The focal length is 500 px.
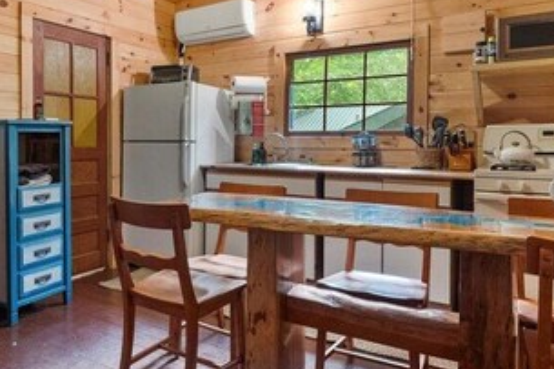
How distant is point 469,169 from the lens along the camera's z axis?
3.62 metres

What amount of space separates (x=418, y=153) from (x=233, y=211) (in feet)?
7.51

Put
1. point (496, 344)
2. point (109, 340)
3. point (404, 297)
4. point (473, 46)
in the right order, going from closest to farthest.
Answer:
1. point (496, 344)
2. point (404, 297)
3. point (109, 340)
4. point (473, 46)

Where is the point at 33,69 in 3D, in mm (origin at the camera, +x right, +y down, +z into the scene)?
(-1795, -842, 3348)

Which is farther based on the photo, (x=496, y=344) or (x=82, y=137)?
(x=82, y=137)

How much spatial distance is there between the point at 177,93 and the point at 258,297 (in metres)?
2.26

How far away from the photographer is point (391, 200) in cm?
259

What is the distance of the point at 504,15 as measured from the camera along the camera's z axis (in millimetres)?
3630

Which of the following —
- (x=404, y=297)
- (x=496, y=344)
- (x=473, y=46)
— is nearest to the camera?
(x=496, y=344)

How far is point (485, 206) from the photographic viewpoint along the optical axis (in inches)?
127

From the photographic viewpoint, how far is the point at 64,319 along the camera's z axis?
9.73ft

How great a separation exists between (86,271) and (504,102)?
10.9 feet

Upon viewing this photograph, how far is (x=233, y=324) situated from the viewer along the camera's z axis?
2316 millimetres

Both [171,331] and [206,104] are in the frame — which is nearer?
[171,331]

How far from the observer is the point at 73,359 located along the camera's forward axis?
2444mm

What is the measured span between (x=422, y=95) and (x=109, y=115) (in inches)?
98.5

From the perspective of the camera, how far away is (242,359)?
2320 millimetres

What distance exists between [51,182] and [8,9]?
126 centimetres

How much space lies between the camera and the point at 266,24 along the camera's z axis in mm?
4478

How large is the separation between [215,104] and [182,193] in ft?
2.79

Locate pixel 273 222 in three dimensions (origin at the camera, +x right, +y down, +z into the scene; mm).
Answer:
(-29, 136, 1851)

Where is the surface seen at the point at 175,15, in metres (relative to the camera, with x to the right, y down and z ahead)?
(-1.02, -1.67, 4.71)

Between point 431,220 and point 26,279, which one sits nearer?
point 431,220
